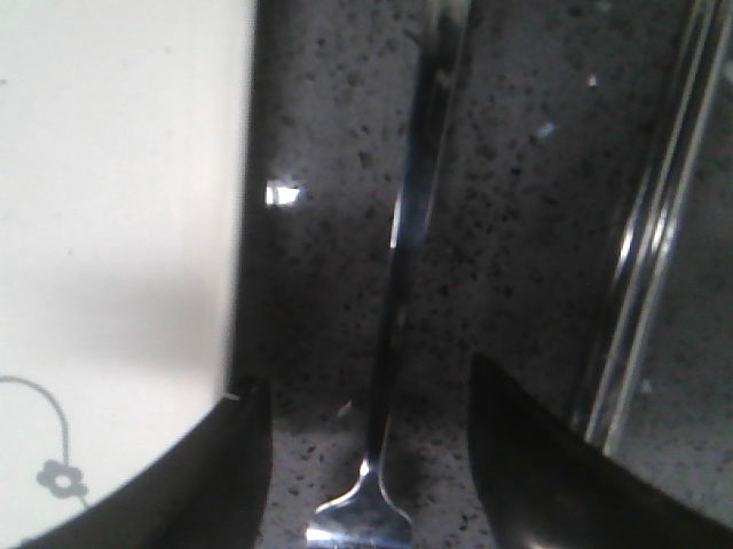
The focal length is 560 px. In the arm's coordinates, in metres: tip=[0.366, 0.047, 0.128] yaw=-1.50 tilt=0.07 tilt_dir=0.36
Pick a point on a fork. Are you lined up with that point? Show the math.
Fork: pixel (401, 287)
Spot straight below the gripper: (377, 379)
Offset right in the picture ≈ 0.006 m
Offset up in the picture ≈ 0.023 m
Picture right, in the arm's axes = (cos(yaw), sin(yaw)) = (cos(-1.50), sin(-1.50)) = (0.071, -0.997)
Picture up, in the arm's axes = (-sin(yaw), cos(yaw)) = (0.997, 0.071)
Move = offset right · picture right + offset up · picture up = 0.006 · (0.071, -0.997) + 0.023 · (0.997, 0.071) = (0.023, -0.004) m
Target = tip + move = (0.366, 0.047) + (0.023, -0.004) = (0.389, 0.043) m
Length of the move = √(0.023² + (-0.004)²) = 0.023 m
Lined up (within 0.02 m)? 0.023 ≥ 0.02, so no
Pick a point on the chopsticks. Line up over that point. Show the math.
Chopsticks: pixel (647, 253)
Spot straight below the gripper: (377, 379)
Offset right in the picture ≈ 0.057 m
Offset up in the picture ≈ 0.029 m
Picture right, in the arm's axes = (cos(yaw), sin(yaw)) = (cos(-1.50), sin(-1.50)) = (0.071, -0.997)
Picture up, in the arm's axes = (-sin(yaw), cos(yaw)) = (0.997, 0.071)
Move = offset right · picture right + offset up · picture up = 0.057 · (0.071, -0.997) + 0.029 · (0.997, 0.071) = (0.033, -0.055) m
Target = tip + move = (0.366, 0.047) + (0.033, -0.055) = (0.399, -0.008) m
Length of the move = √(0.033² + (-0.055)²) = 0.064 m
Lined up to begin with (within 0.02 m)? 0.064 ≥ 0.02, so no
